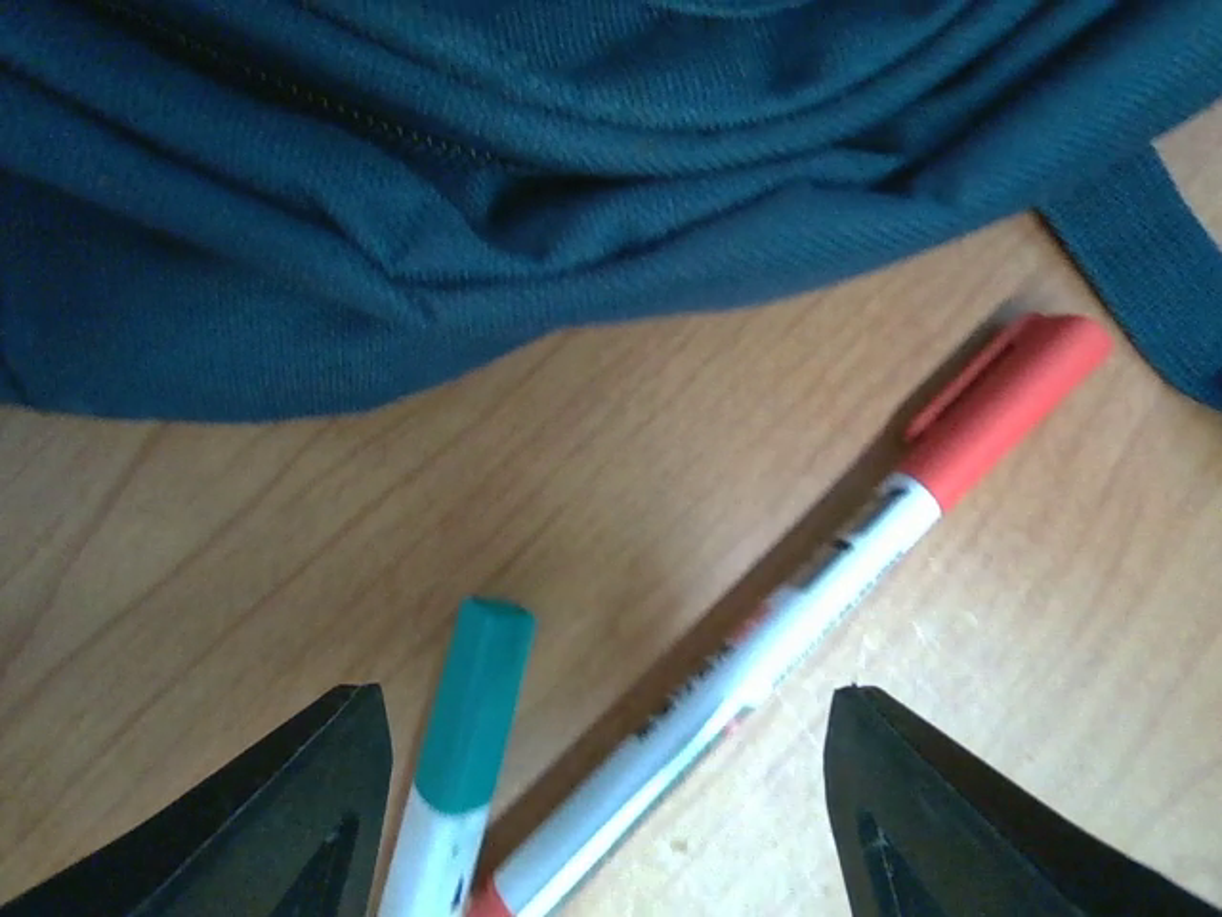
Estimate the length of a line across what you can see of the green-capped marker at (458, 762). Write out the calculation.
Real size ≈ 1.3 cm
Endpoints: (419, 752), (498, 773)
Apparent size = √((498 − 419)² + (773 − 752)²) = 82 px
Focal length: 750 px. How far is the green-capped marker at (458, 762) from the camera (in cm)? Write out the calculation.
Distance = focal length × real size ÷ apparent size = 750 × 1.3 ÷ 82 = 11.9 cm
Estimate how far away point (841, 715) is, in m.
0.09
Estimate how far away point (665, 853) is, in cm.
12.5
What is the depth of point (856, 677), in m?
0.13
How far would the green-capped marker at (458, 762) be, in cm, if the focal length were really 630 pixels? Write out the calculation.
Distance = focal length × real size ÷ apparent size = 630 × 1.3 ÷ 82 = 10.0 cm
